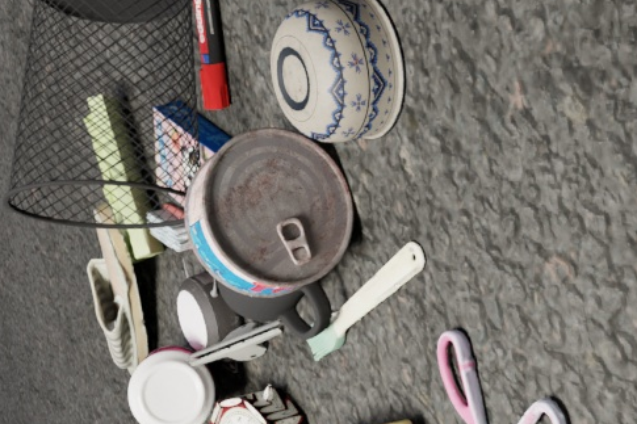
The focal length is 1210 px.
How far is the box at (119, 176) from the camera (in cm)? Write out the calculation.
Edges: (93, 95), (145, 259)
True size ≈ 19.7 cm
Apparent size = √((145 - 93)² + (259 - 95)²) = 172 px
Distance = focal length · true size / apparent size = 1210 · 19.7 / 172 = 138.6 cm
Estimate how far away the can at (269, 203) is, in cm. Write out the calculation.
Edges: (184, 212), (354, 212)
True size ≈ 13.6 cm
Apparent size = 354 - 184 = 170 px
Distance = focal length · true size / apparent size = 1210 · 13.6 / 170 = 96.8 cm
